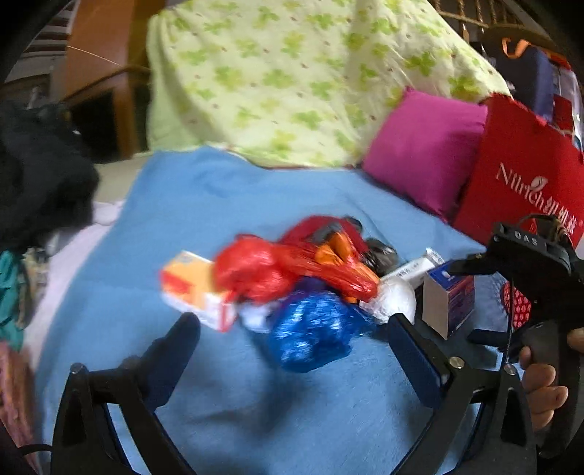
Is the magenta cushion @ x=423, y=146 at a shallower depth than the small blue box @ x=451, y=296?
no
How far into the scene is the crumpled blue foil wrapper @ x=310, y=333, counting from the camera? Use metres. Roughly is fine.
0.15
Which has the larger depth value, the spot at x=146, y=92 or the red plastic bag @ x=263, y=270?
spot at x=146, y=92
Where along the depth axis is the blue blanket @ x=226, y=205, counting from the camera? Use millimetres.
438
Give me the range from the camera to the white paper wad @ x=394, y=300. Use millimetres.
180
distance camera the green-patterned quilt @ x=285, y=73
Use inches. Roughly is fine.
28
